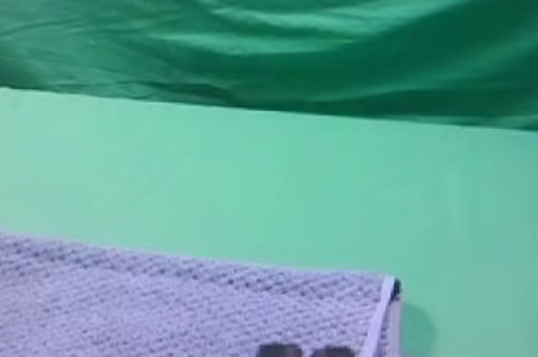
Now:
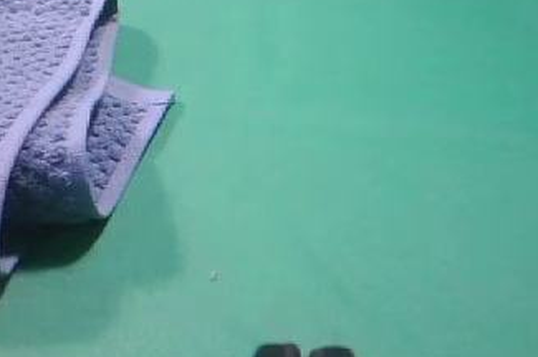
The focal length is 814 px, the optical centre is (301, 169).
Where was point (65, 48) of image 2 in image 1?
[364, 335]
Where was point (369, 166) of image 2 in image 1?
out of view
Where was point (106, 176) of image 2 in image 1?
out of view
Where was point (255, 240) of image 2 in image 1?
out of view
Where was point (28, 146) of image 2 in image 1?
out of view
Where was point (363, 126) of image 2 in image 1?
out of view
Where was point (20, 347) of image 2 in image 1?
out of view
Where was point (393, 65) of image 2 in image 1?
out of view
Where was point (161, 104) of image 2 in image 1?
out of view
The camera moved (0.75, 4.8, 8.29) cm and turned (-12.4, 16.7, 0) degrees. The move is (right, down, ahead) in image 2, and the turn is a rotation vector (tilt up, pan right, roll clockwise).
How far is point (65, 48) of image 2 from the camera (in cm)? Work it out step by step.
In image 1: (364, 335)
Lens distortion: small
Without the rotation = (364, 335) rotated by (12.4, -16.7, 0) degrees = (124, 157)
Shift in y = 157 − 48 = 109 px
Pixels from centre = 157 − 169 = -12 px
Depth = (focal length × move down − pixels from centre × move ahead) ÷ shift = (814 × 4.8 − (-12) × 8.29) ÷ 109 = (3907.2 − (-99.48)) ÷ 109 = 4006.68 ÷ 109 = 36.8 cm
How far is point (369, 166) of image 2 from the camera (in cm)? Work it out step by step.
In image 1: out of view, so can't triangulate
Estimated depth ≈ 36.1 cm
